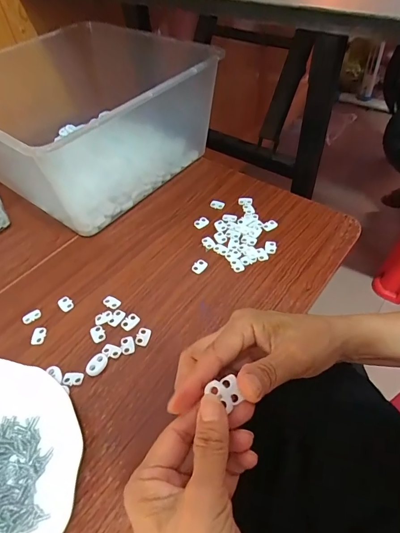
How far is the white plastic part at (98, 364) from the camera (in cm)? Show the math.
Edge pixels: (105, 354), (88, 375)
Physical span ≈ 2.6 cm
Span in the image = √((105 - 88)² + (375 - 354)²) = 27 px
Focal length ≈ 350 px
Depth = focal length × physical span / span in the image = 350 × 2.6 / 27 = 33.7 cm
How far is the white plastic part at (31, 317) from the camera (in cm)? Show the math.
Edge pixels: (22, 322), (40, 311)
Physical span ≈ 2.3 cm
Span in the image = √((40 - 22)² + (322 - 311)²) = 21 px
Depth = focal length × physical span / span in the image = 350 × 2.3 / 21 = 38.3 cm
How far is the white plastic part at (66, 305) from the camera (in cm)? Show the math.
Edge pixels: (61, 298), (70, 310)
Physical span ≈ 1.7 cm
Span in the image = √((70 - 61)² + (310 - 298)²) = 15 px
Depth = focal length × physical span / span in the image = 350 × 1.7 / 15 = 39.7 cm
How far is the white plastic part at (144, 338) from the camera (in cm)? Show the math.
Edge pixels: (146, 328), (139, 346)
Physical span ≈ 2.0 cm
Span in the image = √((146 - 139)² + (346 - 328)²) = 19 px
Depth = focal length × physical span / span in the image = 350 × 2.0 / 19 = 36.8 cm
